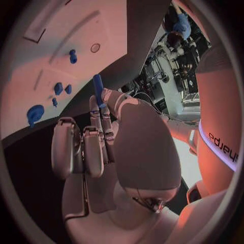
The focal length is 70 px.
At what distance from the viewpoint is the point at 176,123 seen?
1.100ft

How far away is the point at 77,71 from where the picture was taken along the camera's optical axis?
0.137 metres

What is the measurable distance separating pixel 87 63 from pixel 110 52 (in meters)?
0.067

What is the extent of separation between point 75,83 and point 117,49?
0.148 m

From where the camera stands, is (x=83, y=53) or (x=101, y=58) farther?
(x=101, y=58)

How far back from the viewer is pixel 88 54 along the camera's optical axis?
4.53 inches

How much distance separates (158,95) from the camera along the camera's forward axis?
4.214ft

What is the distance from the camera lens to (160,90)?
126.1 centimetres

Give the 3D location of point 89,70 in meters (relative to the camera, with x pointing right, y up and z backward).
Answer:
(-0.091, 0.118, -0.166)

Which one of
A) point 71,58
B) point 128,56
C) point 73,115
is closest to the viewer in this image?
point 71,58

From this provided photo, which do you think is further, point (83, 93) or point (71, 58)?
point (83, 93)

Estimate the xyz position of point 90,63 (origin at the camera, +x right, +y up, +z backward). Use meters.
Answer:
(-0.079, 0.120, -0.143)

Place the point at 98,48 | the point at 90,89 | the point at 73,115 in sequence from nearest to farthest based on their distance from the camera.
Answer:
the point at 98,48 < the point at 90,89 < the point at 73,115

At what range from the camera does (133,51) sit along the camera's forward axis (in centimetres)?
19.9

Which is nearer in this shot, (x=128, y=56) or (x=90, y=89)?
(x=128, y=56)

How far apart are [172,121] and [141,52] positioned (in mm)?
365

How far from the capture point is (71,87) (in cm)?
15.8

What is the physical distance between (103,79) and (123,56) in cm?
12.5

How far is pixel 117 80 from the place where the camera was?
39.2 cm

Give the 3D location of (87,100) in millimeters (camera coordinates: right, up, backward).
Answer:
(-207, 102, -394)

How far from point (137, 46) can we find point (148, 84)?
44.3cm

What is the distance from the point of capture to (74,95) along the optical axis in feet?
0.761

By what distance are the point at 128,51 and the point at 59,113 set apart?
1.213 ft
